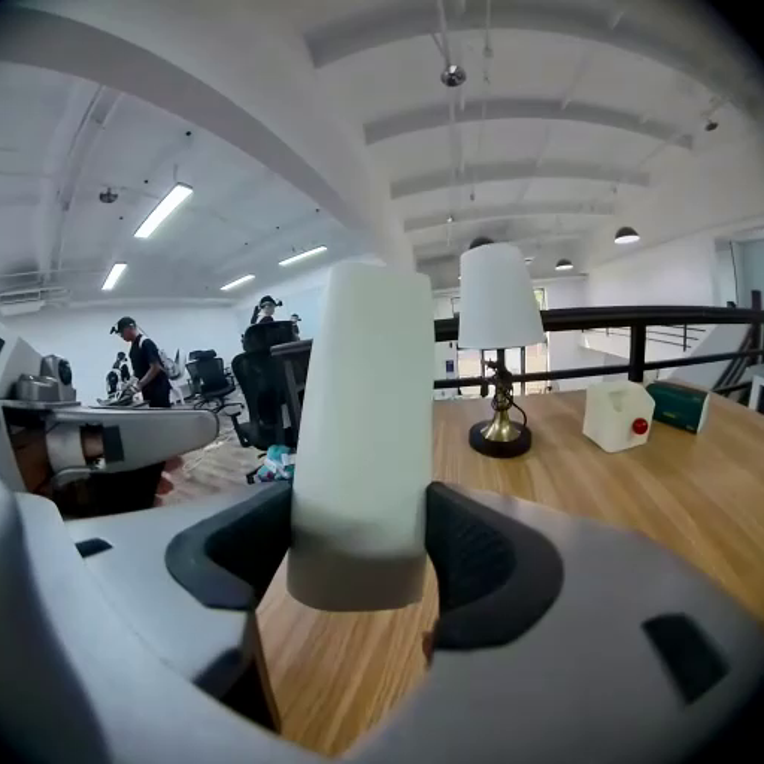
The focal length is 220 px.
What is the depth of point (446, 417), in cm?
59.3
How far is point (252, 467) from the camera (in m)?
1.950
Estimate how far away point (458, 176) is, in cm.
294.3
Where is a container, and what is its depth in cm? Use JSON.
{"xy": [361, 434], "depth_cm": 8.8}
